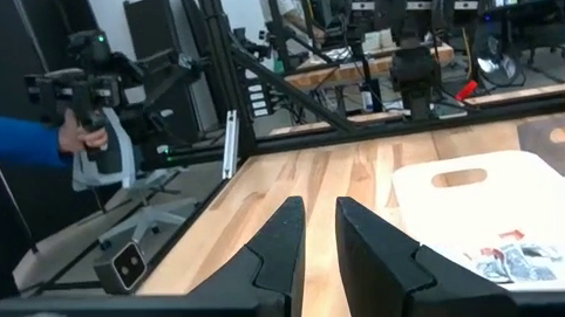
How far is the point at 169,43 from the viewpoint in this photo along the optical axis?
3742mm

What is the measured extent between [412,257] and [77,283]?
245.7cm

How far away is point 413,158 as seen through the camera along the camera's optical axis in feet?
2.033

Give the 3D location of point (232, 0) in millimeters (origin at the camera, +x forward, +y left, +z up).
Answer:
(3460, 452, 1448)

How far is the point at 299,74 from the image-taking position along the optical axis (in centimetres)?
180.6

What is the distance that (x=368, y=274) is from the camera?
80 mm

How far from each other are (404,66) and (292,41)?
1583 millimetres

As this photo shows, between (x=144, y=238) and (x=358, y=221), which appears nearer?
(x=358, y=221)

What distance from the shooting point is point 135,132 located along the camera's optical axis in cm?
88.7

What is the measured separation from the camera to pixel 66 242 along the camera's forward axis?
267.9 centimetres

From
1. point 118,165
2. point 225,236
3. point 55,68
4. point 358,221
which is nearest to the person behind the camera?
point 358,221

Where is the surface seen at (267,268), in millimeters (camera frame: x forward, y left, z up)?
(67, 2, -19)

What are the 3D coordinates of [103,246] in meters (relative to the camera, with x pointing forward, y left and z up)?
(2.450, 1.137, -0.559)

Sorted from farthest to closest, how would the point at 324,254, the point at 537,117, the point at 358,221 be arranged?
the point at 537,117, the point at 324,254, the point at 358,221

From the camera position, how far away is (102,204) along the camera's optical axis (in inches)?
123.15

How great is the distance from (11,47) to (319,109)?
2775 mm

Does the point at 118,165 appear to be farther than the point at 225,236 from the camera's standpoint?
Yes

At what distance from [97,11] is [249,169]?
336.3 cm

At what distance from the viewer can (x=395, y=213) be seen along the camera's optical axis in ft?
1.559

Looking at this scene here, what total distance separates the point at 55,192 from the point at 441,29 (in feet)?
9.770

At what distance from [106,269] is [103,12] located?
365.1 centimetres

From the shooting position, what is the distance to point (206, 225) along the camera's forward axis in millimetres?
570

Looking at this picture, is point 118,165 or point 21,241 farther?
point 21,241
